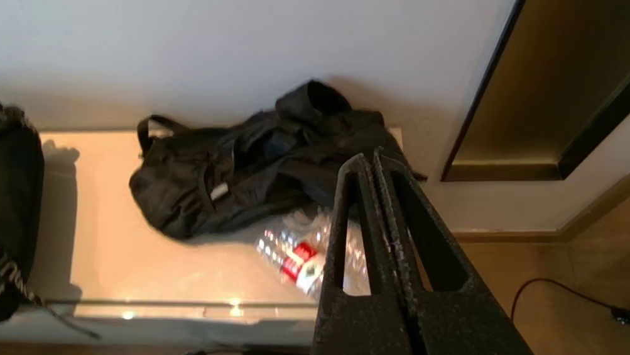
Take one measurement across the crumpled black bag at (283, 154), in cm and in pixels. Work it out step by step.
True size ≈ 44.3 cm
Opposite edges: (130, 188), (388, 131)
Size in pixels = √((388 - 130)² + (188 - 131)²) = 264 px
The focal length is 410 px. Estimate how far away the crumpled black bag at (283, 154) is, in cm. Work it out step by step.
Depth = focal length × true size / size in pixels = 410 × 44.3 / 264 = 68.8 cm
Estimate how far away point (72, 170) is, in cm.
79.1
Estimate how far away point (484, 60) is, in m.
0.619
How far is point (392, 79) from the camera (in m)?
0.670
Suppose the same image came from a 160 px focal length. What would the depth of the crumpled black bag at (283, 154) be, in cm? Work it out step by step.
Depth = focal length × true size / size in pixels = 160 × 44.3 / 264 = 26.8 cm
